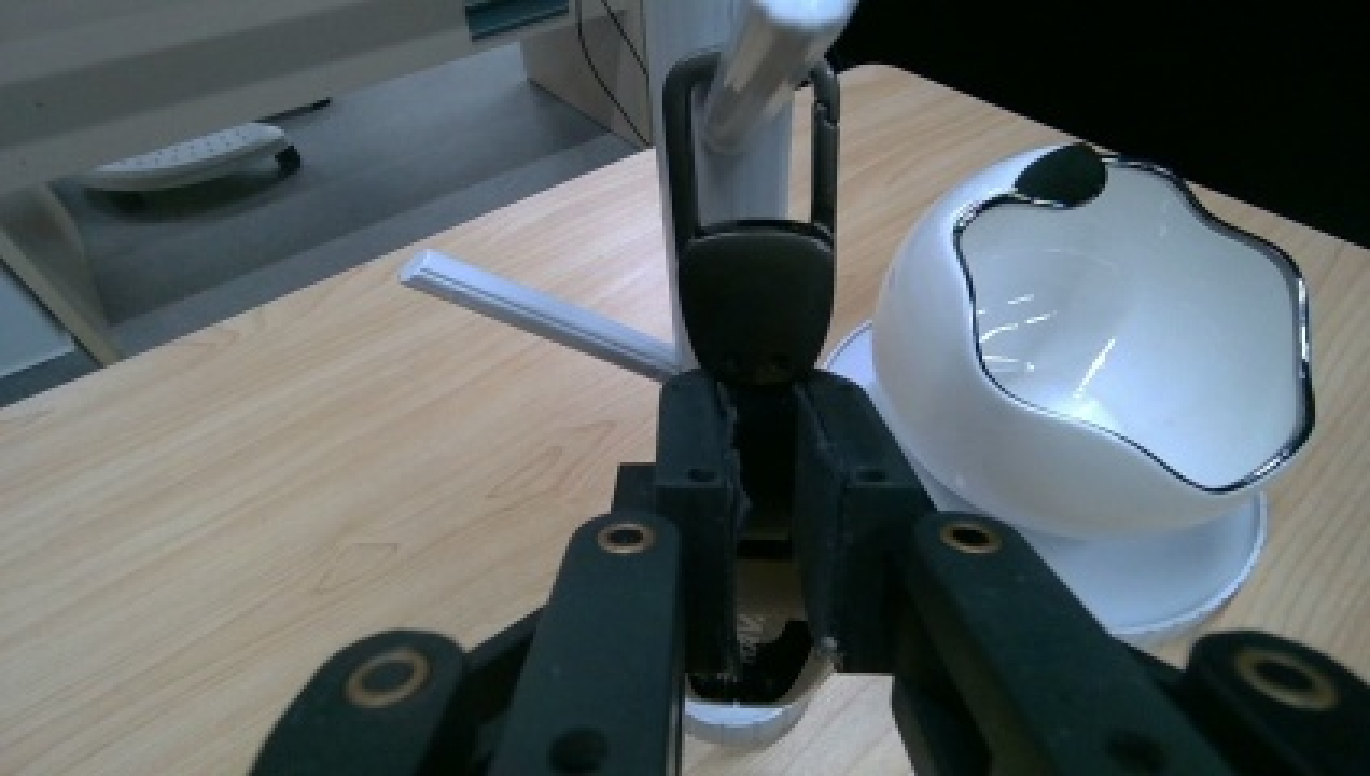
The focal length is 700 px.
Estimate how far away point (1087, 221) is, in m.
0.256
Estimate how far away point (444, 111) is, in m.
1.835
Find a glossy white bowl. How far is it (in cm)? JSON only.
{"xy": [1090, 334], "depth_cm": 27.1}
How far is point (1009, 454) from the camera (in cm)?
19.9
